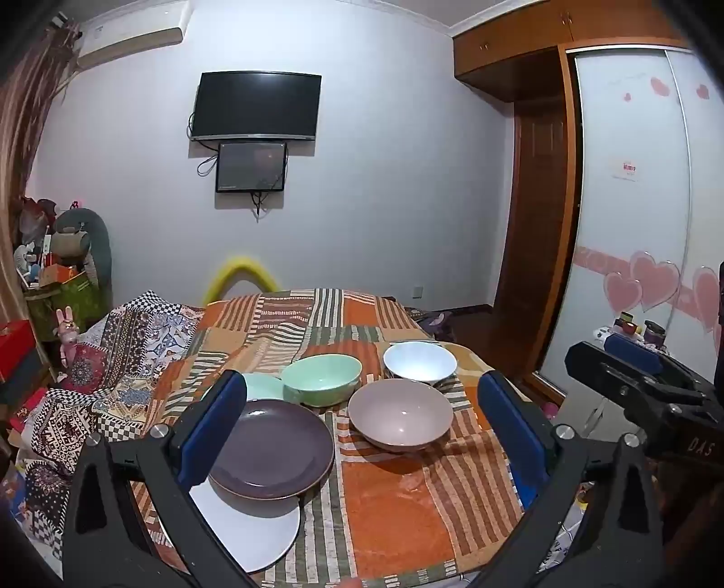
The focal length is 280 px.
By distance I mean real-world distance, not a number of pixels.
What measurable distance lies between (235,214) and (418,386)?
143.7cm

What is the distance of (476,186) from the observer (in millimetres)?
2023

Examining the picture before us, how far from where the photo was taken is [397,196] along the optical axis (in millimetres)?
1796

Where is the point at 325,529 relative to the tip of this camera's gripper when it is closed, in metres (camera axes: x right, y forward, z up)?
(-0.044, 0.107, -0.248)

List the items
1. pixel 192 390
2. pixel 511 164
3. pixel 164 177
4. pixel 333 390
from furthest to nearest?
pixel 511 164, pixel 164 177, pixel 192 390, pixel 333 390

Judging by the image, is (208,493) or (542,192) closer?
(208,493)

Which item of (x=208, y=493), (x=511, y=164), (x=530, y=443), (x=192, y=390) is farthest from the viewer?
(x=511, y=164)

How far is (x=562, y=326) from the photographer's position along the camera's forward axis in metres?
1.203

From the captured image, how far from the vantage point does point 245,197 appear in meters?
1.437

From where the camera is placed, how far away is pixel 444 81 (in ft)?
5.285

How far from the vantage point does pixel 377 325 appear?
0.841 metres

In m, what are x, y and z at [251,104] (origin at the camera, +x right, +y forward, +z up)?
(-0.618, 1.198, 1.042)

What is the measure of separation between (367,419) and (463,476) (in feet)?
0.561

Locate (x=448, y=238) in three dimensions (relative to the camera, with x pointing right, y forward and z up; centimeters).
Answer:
(66.6, 207.3, 42.0)

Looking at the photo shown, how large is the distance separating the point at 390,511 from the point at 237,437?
0.784 ft

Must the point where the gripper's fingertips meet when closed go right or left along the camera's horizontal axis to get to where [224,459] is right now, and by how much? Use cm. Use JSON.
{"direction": "left", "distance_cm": 18.8}

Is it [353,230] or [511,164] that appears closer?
[353,230]

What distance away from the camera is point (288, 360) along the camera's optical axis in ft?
1.912

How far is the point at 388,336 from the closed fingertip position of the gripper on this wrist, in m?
0.634

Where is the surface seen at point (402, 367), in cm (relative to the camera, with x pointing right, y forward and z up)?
(8.1, 55.4, -15.5)

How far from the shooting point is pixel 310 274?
175.1 cm

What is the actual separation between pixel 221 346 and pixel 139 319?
0.417 meters

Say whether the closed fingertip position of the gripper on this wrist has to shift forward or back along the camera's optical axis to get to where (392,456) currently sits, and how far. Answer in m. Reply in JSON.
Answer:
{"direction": "forward", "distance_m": 0.216}

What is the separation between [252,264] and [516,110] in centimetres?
252.5

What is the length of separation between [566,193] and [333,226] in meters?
1.374

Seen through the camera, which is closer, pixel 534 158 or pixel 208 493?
pixel 208 493

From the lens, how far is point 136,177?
111.1 centimetres
